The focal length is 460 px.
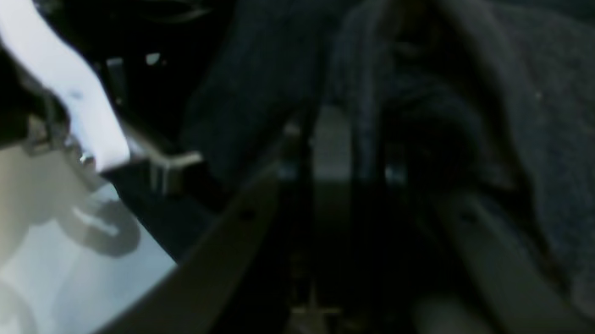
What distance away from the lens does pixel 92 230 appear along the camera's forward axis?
25.2cm

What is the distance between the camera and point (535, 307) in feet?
0.194

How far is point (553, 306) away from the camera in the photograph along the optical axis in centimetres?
6.0

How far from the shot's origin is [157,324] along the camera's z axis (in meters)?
0.062

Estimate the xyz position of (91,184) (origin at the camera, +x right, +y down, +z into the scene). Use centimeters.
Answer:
(-10.4, 0.9, 25.3)

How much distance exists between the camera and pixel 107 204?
25.0 cm

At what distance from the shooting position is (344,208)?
0.089 meters

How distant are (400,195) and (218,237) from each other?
0.034 m

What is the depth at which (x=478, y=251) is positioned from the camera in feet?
0.233

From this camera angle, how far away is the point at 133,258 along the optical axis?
24.6 cm

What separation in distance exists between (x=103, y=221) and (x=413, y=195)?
8.05 inches

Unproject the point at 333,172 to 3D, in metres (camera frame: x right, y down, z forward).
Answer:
(0.007, 0.001, 0.090)

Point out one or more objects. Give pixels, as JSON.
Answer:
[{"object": "t-shirt", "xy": [572, 134]}]
